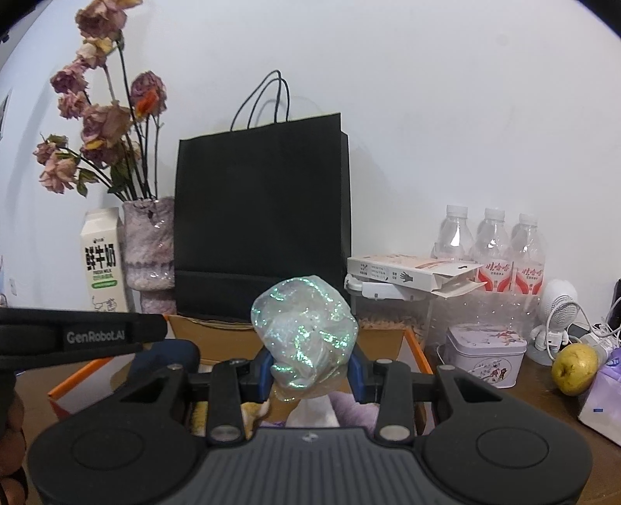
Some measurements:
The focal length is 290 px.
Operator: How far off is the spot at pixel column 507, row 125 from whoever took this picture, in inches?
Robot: 13.1 in.
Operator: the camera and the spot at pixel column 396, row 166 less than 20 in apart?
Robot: Yes.
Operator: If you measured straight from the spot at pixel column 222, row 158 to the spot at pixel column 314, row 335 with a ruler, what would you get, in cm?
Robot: 32.6 cm.
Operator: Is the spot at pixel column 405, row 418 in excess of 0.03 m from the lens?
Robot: Yes.
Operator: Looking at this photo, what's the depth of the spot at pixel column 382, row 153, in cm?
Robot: 40.2 cm.
